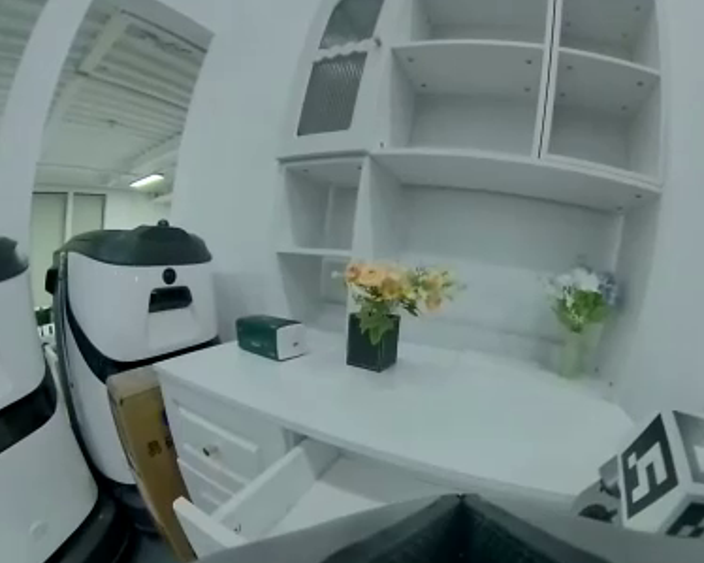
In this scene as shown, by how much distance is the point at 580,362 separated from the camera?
55.1 cm

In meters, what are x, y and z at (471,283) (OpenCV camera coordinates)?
(0.368, -0.004, 0.840)

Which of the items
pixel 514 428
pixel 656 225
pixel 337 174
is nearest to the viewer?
pixel 514 428

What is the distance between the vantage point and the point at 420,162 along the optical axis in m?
0.728

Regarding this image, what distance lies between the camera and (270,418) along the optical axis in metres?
0.426

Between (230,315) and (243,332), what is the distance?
77.1 cm

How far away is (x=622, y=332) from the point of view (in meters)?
0.477

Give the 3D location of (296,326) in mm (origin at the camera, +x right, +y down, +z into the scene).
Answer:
(-135, 105, 701)

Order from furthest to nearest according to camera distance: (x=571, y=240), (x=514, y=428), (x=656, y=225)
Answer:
(x=571, y=240), (x=656, y=225), (x=514, y=428)

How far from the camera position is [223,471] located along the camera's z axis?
1.721 ft

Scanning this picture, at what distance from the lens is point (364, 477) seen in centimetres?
43.3

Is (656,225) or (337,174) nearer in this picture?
(656,225)

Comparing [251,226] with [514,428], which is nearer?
[514,428]

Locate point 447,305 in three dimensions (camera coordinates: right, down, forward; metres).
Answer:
(0.301, 0.073, 0.880)

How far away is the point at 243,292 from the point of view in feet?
4.499

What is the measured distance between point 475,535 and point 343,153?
83.2 centimetres

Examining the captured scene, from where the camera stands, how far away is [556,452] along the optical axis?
11.05 inches

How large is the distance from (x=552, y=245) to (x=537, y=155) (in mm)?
311

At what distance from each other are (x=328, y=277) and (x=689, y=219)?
111.1cm

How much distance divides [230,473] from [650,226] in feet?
3.517

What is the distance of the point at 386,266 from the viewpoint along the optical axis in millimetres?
525

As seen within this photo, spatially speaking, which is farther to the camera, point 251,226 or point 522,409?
point 251,226

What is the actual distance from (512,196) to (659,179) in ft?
1.381
